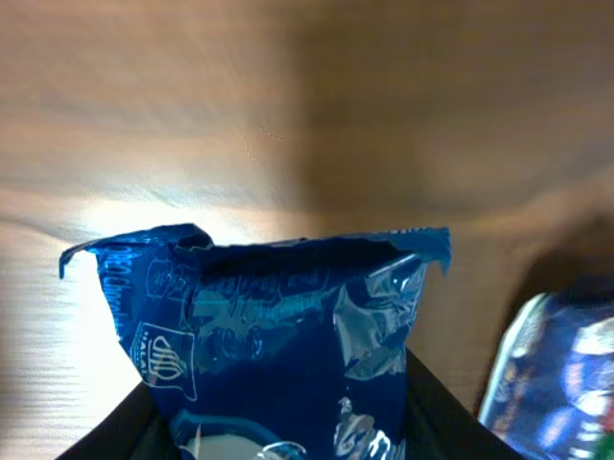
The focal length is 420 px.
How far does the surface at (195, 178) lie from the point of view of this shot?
Looks like 14.5 cm.
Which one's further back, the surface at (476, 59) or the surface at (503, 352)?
Looks like the surface at (503, 352).
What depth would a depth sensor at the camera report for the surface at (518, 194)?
Its depth is about 14.8 cm.
